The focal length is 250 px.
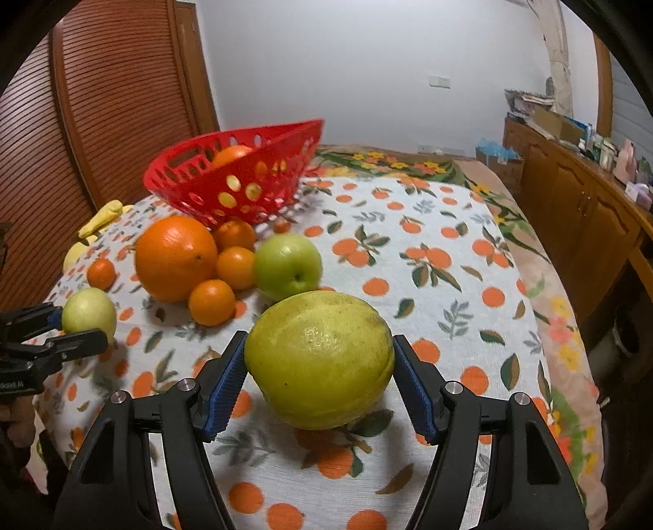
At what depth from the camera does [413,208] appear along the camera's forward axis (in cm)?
27.8

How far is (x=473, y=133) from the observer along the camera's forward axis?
1.567m

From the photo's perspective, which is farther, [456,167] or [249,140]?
[456,167]

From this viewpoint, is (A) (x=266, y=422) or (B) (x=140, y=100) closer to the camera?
(A) (x=266, y=422)

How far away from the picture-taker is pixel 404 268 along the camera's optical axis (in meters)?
0.207

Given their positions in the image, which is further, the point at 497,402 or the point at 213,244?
the point at 213,244

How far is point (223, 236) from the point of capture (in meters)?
0.227

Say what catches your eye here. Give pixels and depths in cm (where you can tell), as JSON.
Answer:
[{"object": "yellow-green citrus", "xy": [320, 358], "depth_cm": 8.2}, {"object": "green apple", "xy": [88, 311]}]

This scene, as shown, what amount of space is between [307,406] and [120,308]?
0.256 m

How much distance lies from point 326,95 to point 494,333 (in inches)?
84.51

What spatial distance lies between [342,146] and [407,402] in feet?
4.680

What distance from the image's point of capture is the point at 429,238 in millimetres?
233

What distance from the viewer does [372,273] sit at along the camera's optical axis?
8.19 inches

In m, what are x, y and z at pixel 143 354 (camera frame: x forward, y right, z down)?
(0.168, -0.151, 0.071)

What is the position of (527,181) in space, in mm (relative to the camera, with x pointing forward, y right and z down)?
(1187, 1406, -608)

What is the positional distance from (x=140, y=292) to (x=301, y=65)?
213.0 cm

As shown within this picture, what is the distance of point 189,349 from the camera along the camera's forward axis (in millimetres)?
171

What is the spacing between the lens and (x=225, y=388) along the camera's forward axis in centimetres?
7.9
